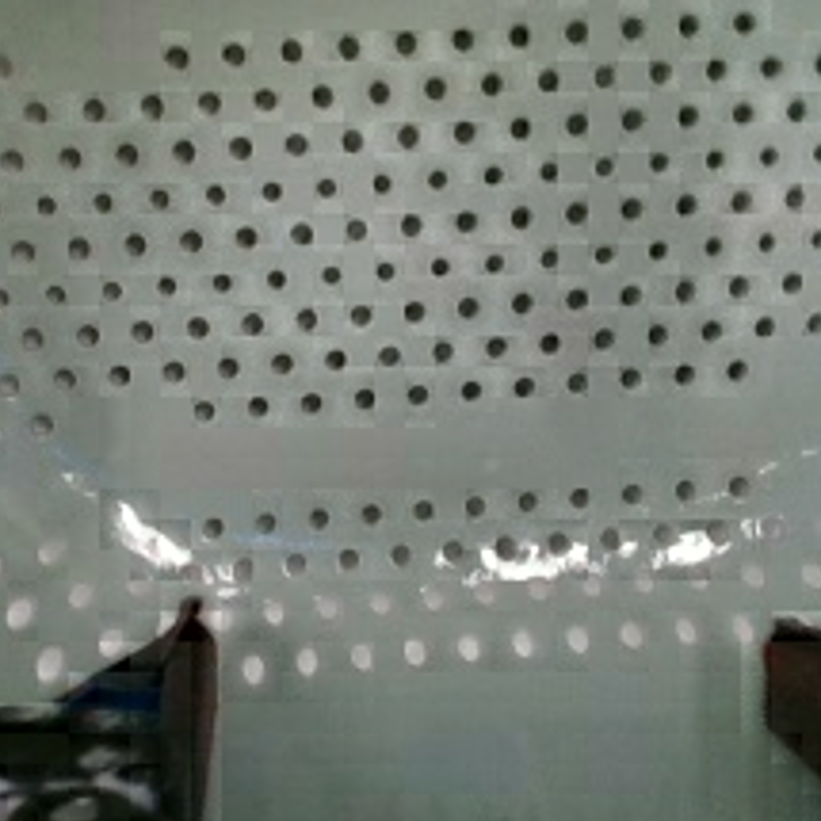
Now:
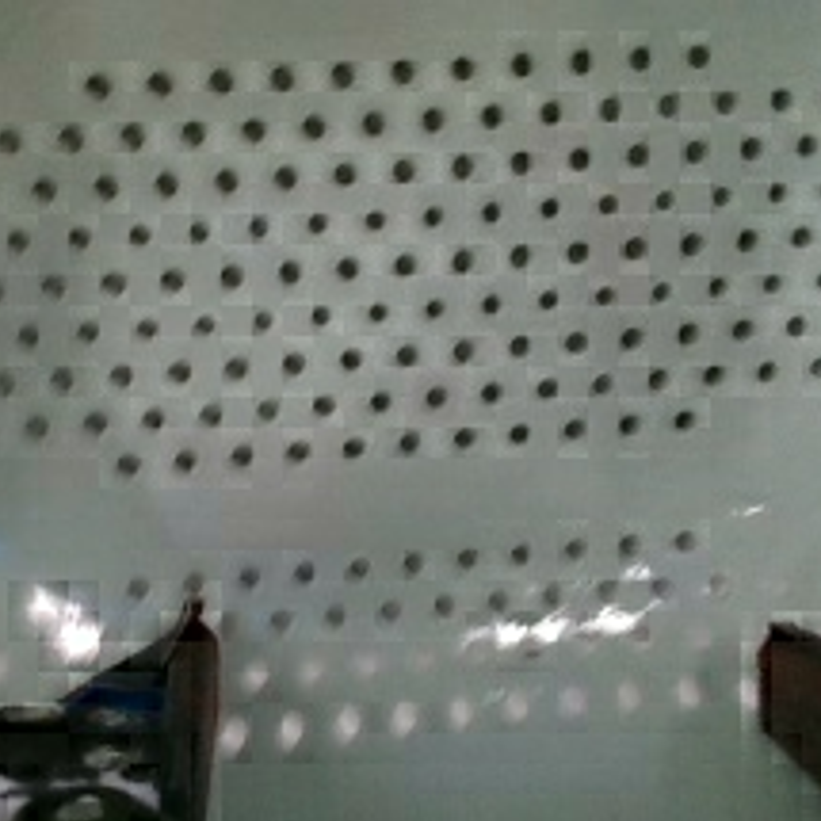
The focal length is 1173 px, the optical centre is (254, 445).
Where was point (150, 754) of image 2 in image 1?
on the gripper
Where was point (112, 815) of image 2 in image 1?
on the gripper
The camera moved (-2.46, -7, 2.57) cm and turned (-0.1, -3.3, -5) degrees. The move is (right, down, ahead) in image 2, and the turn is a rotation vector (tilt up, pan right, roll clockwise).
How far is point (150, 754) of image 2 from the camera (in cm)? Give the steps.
Match in image 1: it moves with the camera, so can't triangulate
Estimated depth ~ 11.6 cm
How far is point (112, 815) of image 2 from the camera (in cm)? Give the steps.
Match in image 1: it moves with the camera, so can't triangulate
Estimated depth ~ 10.2 cm
